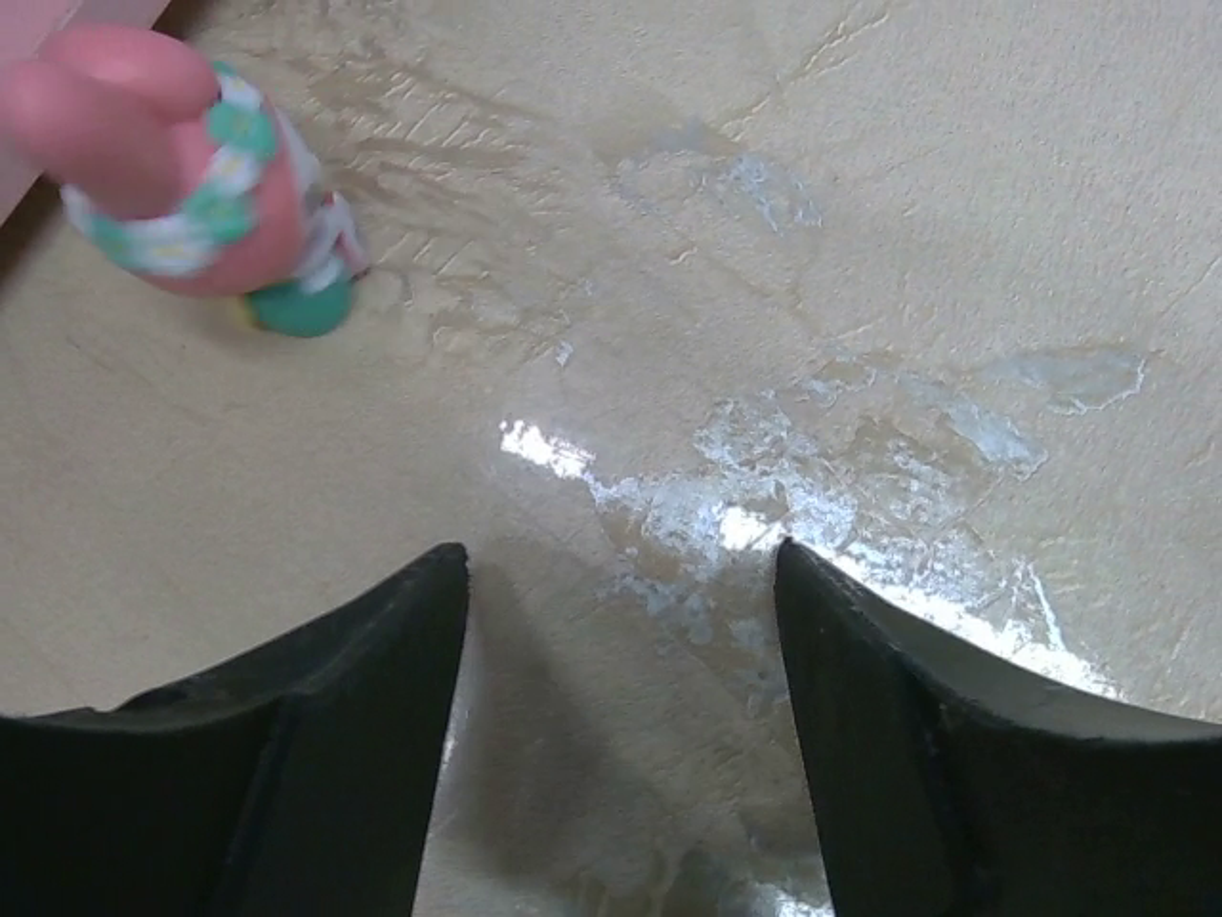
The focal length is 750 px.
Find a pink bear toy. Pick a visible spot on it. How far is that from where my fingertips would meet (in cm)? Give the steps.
Where the fingertips would meet: pixel (619, 560), depth: about 14.9 cm
Pink bear toy: pixel (193, 182), depth: about 12.4 cm
Ahead = object depth - fingertip depth = 12.4 - 14.9 = -2.5 cm
Right of the fingertips: about -7.1 cm
Down from the fingertips: about -6.6 cm
Total distance = sqrt(ahead^2 + right^2 + down^2) = sqrt((-2.5)^2 + (-7.1)^2 + (-6.6)^2) = 10.0 cm
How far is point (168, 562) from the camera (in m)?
0.167
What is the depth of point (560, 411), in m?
0.164
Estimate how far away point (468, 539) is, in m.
0.161
